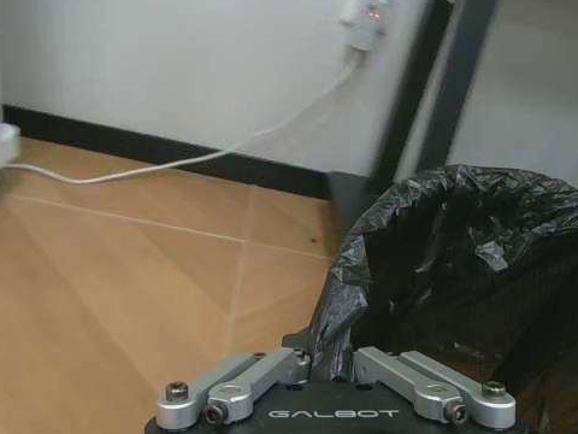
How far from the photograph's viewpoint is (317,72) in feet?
2.976

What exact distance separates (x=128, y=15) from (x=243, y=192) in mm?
383

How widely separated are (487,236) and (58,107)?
3.007 feet

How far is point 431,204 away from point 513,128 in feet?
2.711

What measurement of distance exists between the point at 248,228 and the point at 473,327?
61.9cm

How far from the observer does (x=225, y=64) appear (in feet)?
2.956

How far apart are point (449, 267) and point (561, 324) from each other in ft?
0.208

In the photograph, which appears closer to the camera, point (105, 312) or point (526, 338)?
point (526, 338)

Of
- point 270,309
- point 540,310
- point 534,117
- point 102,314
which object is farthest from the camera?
point 534,117

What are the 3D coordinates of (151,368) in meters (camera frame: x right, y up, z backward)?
(-0.155, -0.171, -0.530)

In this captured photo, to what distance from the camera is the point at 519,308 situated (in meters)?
0.251

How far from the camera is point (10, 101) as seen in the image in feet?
3.071

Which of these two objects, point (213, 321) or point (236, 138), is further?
point (236, 138)

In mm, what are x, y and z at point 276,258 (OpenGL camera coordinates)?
(-21, -70, -786)

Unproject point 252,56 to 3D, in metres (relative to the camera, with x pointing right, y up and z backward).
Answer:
(-0.068, 0.299, -0.894)

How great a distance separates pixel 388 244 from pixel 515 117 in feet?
2.755

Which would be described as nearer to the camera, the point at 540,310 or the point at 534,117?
the point at 540,310

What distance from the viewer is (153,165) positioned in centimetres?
96.9

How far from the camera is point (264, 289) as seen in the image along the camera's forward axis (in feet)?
2.322

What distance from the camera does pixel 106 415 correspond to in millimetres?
466

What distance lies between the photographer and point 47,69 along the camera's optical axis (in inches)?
35.73

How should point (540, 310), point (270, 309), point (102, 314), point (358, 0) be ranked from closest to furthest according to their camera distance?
point (540, 310) → point (102, 314) → point (270, 309) → point (358, 0)

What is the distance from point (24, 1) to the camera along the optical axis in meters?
0.855
